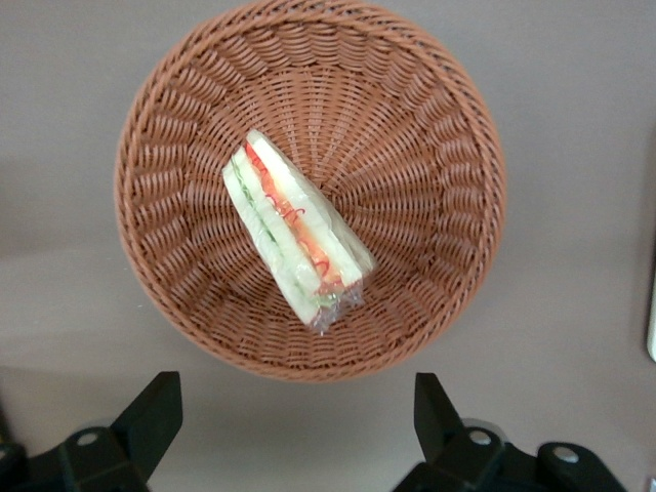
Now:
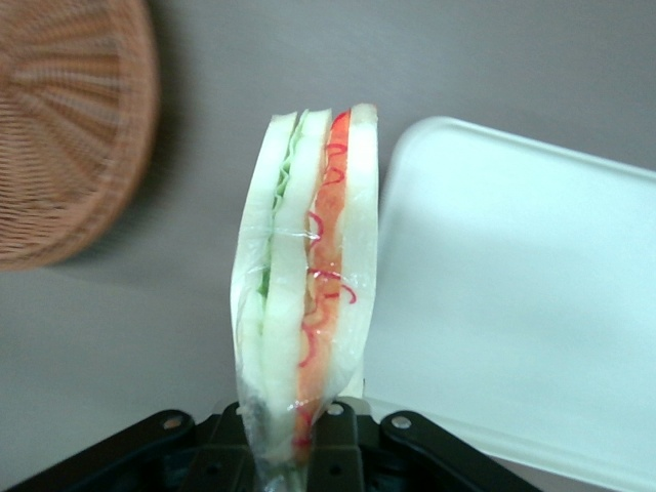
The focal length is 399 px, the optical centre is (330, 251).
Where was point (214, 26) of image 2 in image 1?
[491, 93]
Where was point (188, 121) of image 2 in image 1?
hidden
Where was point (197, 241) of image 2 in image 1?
[506, 277]
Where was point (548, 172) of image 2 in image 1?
out of view
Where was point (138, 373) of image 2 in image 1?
[470, 410]
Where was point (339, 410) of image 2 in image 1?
on the gripper
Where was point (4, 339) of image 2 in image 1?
[343, 428]
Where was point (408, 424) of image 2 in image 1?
on the gripper
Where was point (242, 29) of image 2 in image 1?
[515, 86]
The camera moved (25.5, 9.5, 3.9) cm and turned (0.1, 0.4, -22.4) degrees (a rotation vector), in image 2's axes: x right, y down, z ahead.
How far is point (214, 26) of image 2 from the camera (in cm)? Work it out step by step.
Match in image 1: (491, 93)
Lens distortion: small
With the camera's turn undone = (491, 93) rotated by (-0.1, -0.4, 22.4) degrees = (535, 167)
Shift in x = 535 - 214 = 321 px
Pixels from centre = 535 - 330 = 205 px
Depth = (focal length × move right - pixels from centre × move ahead) / shift = (399 × 25.5 - 205 × 3.9) / 321 = (10174.5 - 799.5) / 321 = 9375 / 321 = 29.2 cm
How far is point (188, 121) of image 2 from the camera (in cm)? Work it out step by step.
Match in image 1: hidden, so can't triangulate
Estimated depth ≈ 31.0 cm
